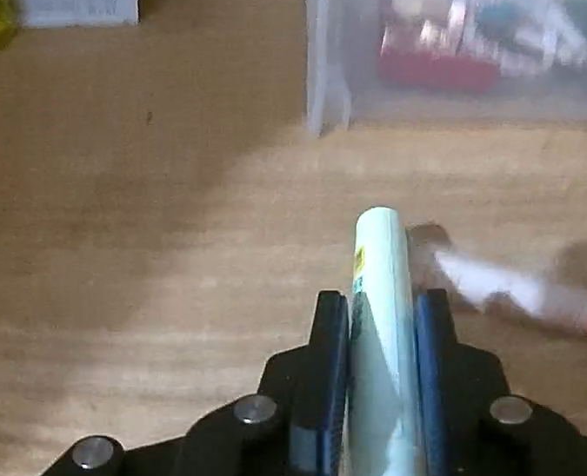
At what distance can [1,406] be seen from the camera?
15.2 cm

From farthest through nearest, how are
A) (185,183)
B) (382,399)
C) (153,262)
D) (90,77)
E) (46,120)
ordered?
(90,77), (46,120), (185,183), (153,262), (382,399)

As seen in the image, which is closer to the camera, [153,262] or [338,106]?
[153,262]

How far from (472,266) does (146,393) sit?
4.42 inches

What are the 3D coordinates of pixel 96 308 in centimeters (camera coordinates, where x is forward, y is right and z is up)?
(17.7, -6.9, -2.6)

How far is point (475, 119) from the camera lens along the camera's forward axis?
0.751ft

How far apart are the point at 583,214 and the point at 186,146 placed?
0.171m

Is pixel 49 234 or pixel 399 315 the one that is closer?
pixel 399 315

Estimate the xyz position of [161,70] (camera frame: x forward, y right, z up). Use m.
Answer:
(0.262, -0.071, 0.084)

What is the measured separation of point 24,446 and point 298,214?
129 mm

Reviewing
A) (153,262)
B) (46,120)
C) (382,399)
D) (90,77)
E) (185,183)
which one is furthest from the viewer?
(90,77)

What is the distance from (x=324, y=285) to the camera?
0.182 metres

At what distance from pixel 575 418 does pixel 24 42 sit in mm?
341

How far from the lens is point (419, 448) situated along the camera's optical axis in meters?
0.093

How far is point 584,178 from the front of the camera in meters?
0.209

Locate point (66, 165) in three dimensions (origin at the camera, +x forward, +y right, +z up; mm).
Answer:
(220, -101, 29)

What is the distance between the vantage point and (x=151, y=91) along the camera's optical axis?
0.252 metres

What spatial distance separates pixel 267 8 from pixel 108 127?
131mm

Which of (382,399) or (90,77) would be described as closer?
(382,399)

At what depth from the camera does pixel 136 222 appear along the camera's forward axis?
0.655 feet

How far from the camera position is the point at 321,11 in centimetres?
18.0

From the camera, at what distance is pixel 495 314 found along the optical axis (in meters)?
0.171
